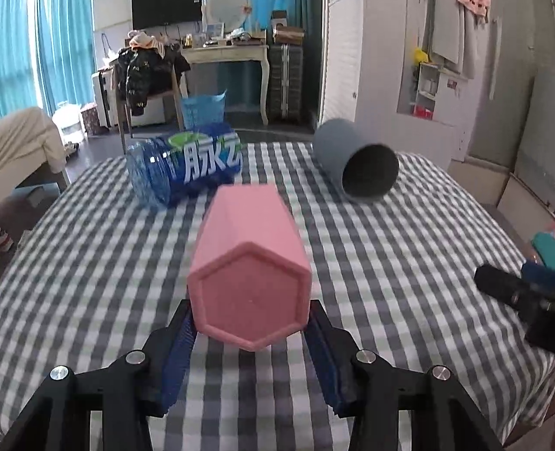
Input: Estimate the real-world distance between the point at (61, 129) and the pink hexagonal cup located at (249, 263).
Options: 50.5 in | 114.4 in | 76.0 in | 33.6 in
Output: 114.4 in
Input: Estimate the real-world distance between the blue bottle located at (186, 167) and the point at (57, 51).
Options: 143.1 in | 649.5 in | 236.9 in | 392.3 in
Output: 143.1 in
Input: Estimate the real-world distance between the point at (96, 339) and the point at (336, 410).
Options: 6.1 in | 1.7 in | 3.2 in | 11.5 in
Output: 6.1 in
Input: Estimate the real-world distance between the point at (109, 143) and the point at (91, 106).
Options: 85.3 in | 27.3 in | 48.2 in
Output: 27.3 in
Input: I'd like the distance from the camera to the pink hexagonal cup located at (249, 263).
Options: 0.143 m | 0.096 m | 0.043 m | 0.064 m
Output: 0.096 m
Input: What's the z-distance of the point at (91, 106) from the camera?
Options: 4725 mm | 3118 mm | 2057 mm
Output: 2057 mm
